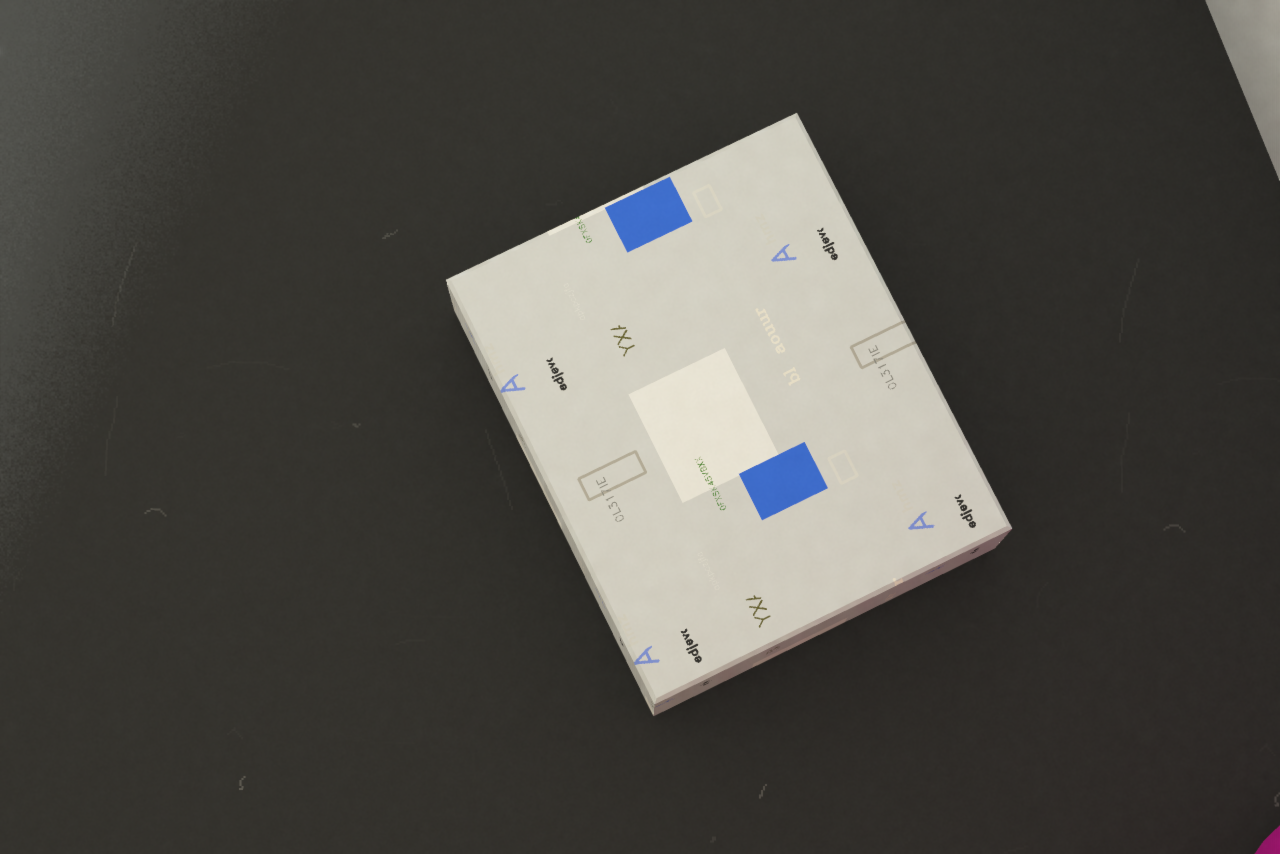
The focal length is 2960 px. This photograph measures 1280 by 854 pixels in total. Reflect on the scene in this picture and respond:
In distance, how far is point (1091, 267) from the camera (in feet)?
1.86

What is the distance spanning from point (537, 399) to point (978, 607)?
0.09 metres

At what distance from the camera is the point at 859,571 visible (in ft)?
1.73

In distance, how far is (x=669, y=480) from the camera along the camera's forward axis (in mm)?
531

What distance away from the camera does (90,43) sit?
0.57 m

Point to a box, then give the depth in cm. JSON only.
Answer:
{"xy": [727, 413], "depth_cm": 53.3}

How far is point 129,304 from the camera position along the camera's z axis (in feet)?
1.85

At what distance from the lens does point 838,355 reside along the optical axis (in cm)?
53.5

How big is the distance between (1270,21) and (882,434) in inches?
4.12

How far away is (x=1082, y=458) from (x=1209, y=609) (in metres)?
0.04

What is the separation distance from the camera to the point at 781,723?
1.809ft

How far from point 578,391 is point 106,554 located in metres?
0.10

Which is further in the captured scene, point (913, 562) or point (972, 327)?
point (972, 327)

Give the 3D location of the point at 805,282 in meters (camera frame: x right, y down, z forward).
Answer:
(0.030, -0.026, 0.538)

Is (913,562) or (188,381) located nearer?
(913,562)

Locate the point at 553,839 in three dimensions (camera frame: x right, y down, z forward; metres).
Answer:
(-0.016, 0.076, 0.548)

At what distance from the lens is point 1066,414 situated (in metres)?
0.56
